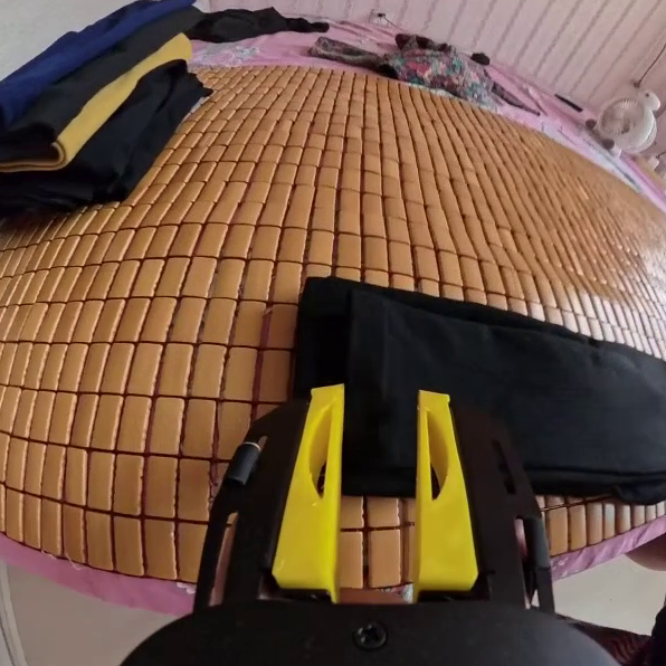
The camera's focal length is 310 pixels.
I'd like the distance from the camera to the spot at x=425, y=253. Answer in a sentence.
The depth is 305 mm.
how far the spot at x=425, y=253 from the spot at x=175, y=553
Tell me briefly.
Around 330 mm, point to point.
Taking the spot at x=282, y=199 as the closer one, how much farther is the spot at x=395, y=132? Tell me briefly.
Just about 124 mm.
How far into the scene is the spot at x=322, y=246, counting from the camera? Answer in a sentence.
It's 292 mm away.
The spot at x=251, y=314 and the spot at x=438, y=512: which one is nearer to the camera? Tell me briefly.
The spot at x=438, y=512.
